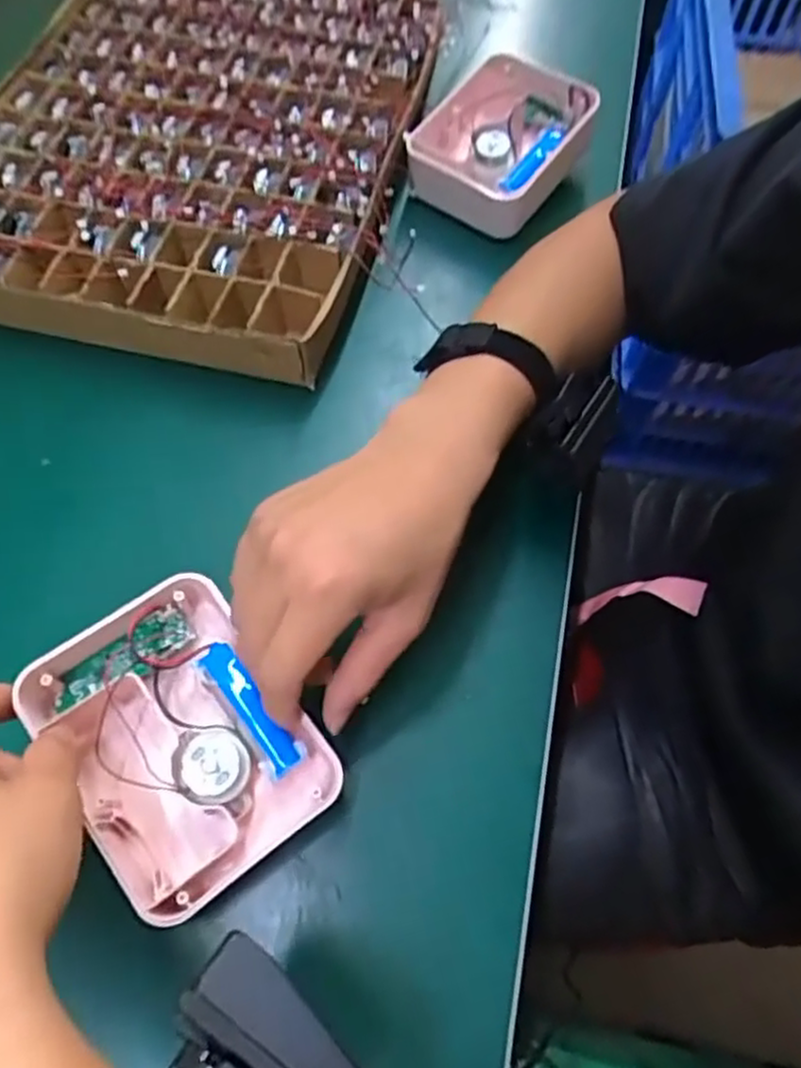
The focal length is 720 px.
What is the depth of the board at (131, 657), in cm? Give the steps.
Edge pixels: (54, 707), (187, 618)
Real size ≈ 7.7 cm
Size in the image = √((187 - 54)² + (707 - 618)²) = 160 px
Depth = focal length · real size / size in the image = 720 · 7.7 / 160 = 34.6 cm
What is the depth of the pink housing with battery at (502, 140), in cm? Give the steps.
Edge pixels: (558, 71), (440, 211)
Real size ≈ 13.7 cm
Size in the image = √((558 - 440)² + (211 - 71)²) = 183 px
Depth = focal length · real size / size in the image = 720 · 13.7 / 183 = 53.9 cm
